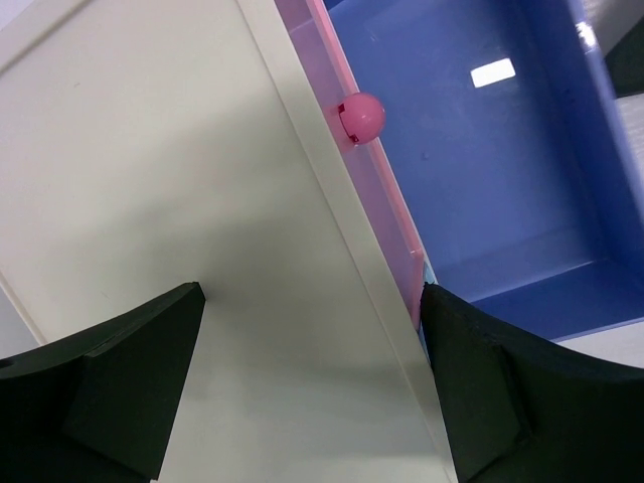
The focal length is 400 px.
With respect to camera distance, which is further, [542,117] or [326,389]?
[542,117]

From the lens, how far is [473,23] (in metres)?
0.229

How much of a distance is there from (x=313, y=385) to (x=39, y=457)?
0.283 ft

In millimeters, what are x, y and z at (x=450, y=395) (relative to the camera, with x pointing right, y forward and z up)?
(36, 114, -45)

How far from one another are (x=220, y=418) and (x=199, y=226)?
79 millimetres

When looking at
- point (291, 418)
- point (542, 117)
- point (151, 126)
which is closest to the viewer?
point (151, 126)

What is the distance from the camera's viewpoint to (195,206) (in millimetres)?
131

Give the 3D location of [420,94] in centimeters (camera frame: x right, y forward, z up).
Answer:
(6.0, 24.9, 9.4)

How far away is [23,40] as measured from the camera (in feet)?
0.422

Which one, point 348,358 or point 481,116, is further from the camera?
point 481,116

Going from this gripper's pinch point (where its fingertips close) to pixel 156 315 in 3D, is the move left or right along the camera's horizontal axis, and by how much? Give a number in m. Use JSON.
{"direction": "left", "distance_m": 0.041}

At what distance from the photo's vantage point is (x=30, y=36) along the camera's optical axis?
128 mm

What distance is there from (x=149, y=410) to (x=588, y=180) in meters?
0.258

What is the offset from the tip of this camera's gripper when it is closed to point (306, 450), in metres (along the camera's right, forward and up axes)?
(-0.001, 0.001, -0.061)

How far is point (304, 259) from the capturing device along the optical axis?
12.6 centimetres

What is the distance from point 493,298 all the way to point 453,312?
181 millimetres

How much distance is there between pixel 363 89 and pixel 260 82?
159 mm

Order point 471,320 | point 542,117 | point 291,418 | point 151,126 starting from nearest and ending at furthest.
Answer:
point 471,320 → point 151,126 → point 291,418 → point 542,117

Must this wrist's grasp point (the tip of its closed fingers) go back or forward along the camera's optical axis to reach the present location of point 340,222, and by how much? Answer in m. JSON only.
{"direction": "back", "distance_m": 0.030}

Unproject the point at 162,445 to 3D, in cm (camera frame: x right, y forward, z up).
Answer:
(-4.7, 11.4, -5.9)

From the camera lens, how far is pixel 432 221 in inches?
10.74

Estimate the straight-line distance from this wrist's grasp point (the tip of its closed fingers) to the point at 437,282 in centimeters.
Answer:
15.8

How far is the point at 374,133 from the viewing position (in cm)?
14.6

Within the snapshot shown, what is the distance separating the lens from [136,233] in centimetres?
14.1

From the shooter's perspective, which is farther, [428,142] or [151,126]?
[428,142]

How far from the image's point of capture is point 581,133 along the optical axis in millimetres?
220

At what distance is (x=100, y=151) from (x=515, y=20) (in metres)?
0.226
